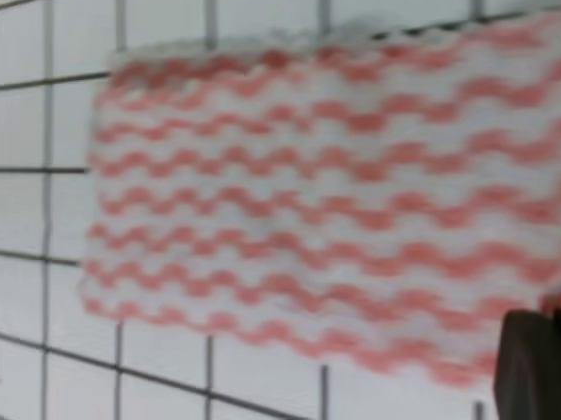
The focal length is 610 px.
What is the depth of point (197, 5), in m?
0.223
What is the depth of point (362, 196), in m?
0.182
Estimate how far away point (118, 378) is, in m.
0.240
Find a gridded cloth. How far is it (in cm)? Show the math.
Position in the image: (349, 194)
Opposite edges: (355, 29), (355, 359)
Span in pixels = 359 − 29 = 330 px
Actual span ≈ 10.0 cm
Distance from the camera = focal length × actual span / span in pixels = 610 × 10.0 / 330 = 18.5 cm
